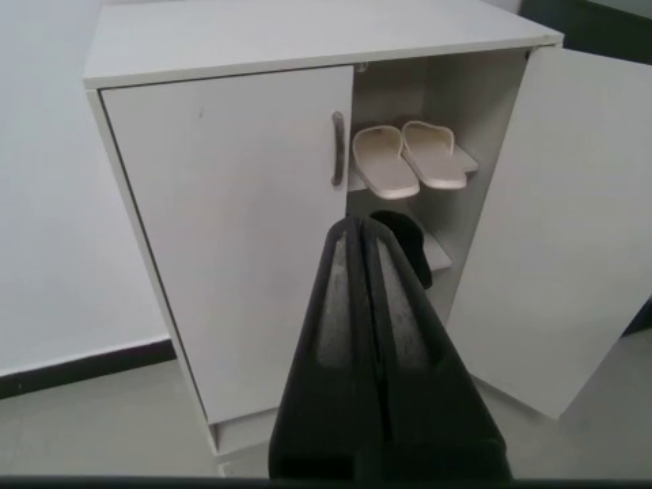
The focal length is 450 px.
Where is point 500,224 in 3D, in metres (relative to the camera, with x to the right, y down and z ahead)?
(0.299, -0.034, 0.765)

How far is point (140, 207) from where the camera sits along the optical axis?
536mm

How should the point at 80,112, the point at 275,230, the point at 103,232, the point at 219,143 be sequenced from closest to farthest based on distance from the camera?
the point at 219,143
the point at 275,230
the point at 80,112
the point at 103,232

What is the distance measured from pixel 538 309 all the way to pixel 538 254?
12.0cm

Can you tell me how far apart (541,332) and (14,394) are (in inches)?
47.51

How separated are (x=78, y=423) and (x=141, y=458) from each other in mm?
186

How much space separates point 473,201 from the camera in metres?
0.81

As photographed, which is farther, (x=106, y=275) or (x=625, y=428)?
(x=625, y=428)

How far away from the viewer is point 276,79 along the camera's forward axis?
19.53 inches

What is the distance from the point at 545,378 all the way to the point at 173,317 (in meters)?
0.73

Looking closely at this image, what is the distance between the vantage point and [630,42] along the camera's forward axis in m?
0.69

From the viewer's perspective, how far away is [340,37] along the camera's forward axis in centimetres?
54.2

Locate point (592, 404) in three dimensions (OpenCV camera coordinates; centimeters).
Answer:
(70.7, 42.3, 117.1)

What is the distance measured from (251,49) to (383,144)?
32.7 centimetres

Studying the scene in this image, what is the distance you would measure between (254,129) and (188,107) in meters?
0.08

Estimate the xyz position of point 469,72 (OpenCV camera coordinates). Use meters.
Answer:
(0.245, -0.295, 0.766)

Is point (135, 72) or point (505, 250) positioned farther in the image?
point (505, 250)

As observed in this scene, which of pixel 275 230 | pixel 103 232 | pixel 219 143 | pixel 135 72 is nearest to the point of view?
pixel 135 72

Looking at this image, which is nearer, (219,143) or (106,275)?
(219,143)

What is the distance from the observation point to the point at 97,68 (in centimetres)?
44.4

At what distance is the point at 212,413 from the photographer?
867 mm

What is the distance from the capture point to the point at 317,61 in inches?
19.52

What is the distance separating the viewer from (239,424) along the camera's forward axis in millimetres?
1024
